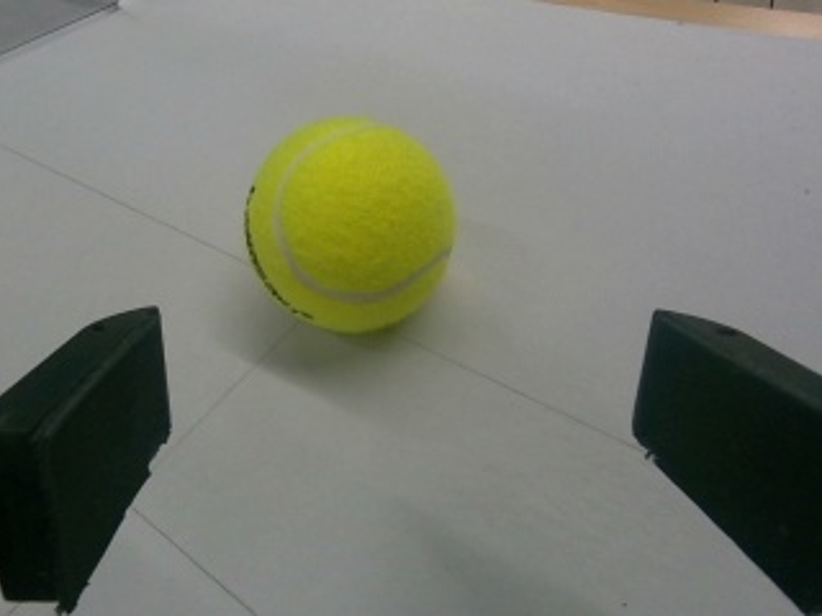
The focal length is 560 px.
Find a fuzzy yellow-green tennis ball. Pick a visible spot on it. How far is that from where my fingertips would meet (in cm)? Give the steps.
Where the fingertips would meet: at (392, 350), depth ≈ 11.2 cm
Fuzzy yellow-green tennis ball: at (350, 211), depth ≈ 14.8 cm
Ahead = object depth − fingertip depth = 14.8 − 11.2 = 3.6 cm
Right of the fingertips ≈ -0.8 cm
Down from the fingertips ≈ -3.4 cm
Straight-line distance = √(ahead² + right² + down²) = √(3.6² + (-0.8)² + (-3.4)²) = 5.0 cm
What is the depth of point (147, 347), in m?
0.087
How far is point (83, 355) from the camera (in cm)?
7.7
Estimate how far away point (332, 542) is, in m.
0.147
